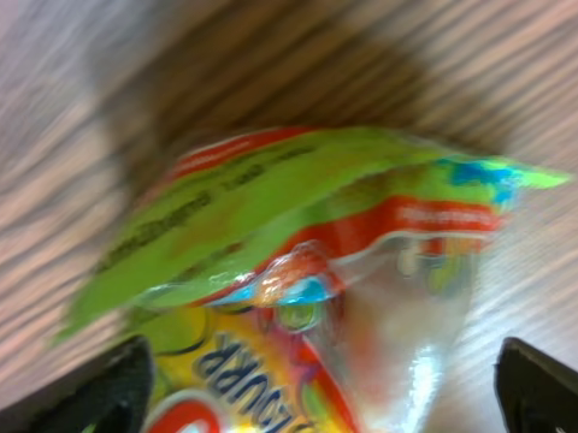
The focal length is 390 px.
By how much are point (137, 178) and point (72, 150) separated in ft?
0.064

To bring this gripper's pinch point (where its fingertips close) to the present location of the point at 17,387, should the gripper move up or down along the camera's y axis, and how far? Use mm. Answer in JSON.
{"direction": "down", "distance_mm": 40}

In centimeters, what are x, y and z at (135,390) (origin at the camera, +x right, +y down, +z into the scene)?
(-3.4, 3.9, 9.1)

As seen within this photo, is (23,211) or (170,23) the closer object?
(170,23)

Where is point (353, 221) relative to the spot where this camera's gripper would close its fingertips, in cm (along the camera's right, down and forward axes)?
(1.0, -3.3, 1.4)

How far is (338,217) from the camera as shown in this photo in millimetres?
108

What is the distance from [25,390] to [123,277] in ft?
0.412

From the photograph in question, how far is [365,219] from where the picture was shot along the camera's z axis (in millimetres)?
109

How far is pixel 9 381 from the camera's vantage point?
6.94 inches

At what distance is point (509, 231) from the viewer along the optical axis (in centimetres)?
15.1

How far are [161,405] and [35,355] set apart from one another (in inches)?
3.18

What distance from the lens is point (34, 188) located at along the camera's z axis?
0.424 ft

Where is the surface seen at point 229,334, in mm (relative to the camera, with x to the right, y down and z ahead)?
(-18, 37, 124)

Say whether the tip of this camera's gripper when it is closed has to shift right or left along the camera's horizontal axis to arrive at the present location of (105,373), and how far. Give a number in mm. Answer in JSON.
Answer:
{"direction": "left", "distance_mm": 44}

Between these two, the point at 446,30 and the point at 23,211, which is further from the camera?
the point at 23,211

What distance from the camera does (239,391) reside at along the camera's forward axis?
12.4 cm

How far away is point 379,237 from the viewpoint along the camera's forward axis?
0.111 metres

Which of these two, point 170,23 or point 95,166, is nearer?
point 170,23

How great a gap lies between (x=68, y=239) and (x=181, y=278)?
6.8 cm

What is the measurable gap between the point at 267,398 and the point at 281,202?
0.067 meters

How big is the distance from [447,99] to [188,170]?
83 mm

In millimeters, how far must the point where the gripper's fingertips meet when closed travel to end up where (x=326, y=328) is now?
31

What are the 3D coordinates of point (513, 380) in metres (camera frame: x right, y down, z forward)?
(0.050, 0.037, 0.083)

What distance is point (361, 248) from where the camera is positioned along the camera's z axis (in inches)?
4.38

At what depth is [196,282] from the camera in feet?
0.319
